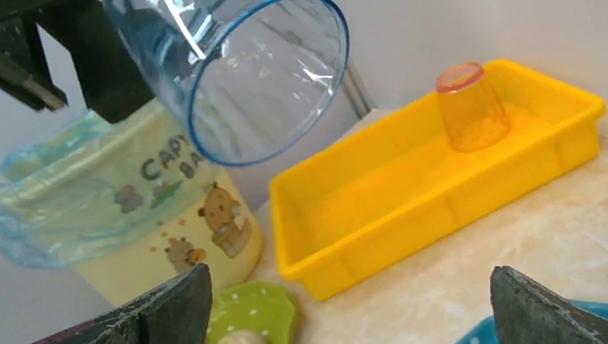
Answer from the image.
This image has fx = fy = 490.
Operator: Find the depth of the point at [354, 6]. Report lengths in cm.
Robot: 83.1 centimeters
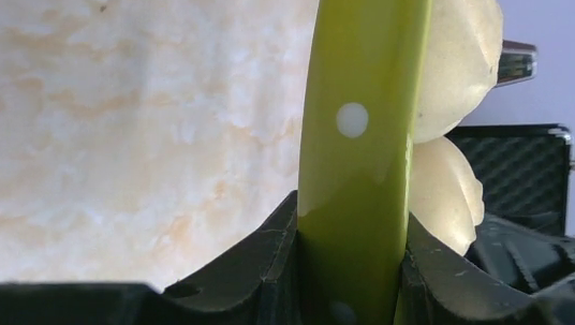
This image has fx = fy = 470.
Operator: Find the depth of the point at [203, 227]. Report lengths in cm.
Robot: 36.2 centimeters
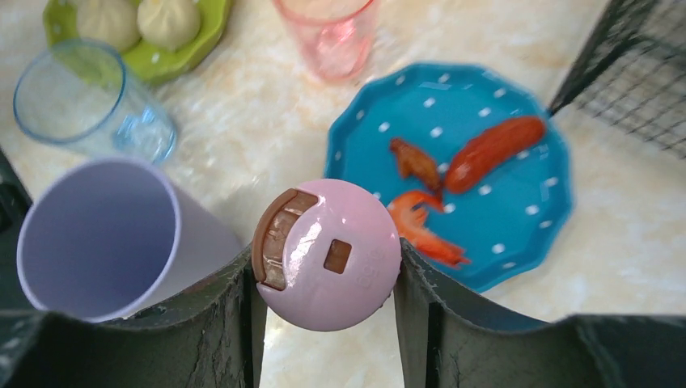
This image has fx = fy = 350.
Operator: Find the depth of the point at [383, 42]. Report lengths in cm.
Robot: 34.5 centimeters
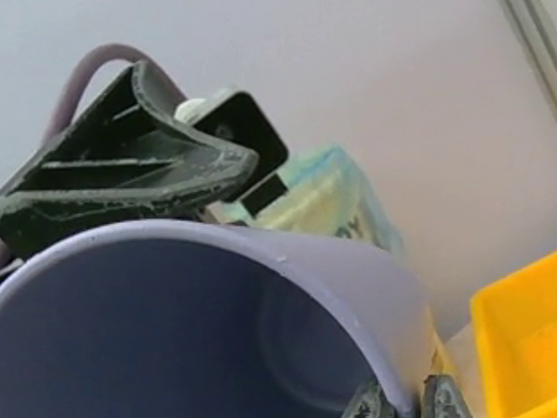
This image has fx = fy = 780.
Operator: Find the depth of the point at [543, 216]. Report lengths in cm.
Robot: 90.4 centimeters
